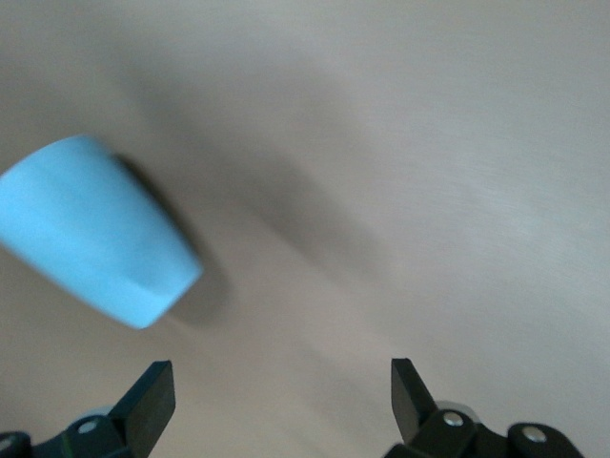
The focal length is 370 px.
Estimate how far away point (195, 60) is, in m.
0.23
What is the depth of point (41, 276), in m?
0.29
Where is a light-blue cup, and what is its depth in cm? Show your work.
Pixel: (79, 218)
Edges: (20, 161), (167, 308)
Apparent size = √((167 − 20)² + (308 − 161)²) = 208 px
True size ≈ 10.5 cm
Depth = focal length × true size ÷ apparent size = 370 × 10.5 ÷ 208 = 18.7 cm
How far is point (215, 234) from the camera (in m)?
0.26
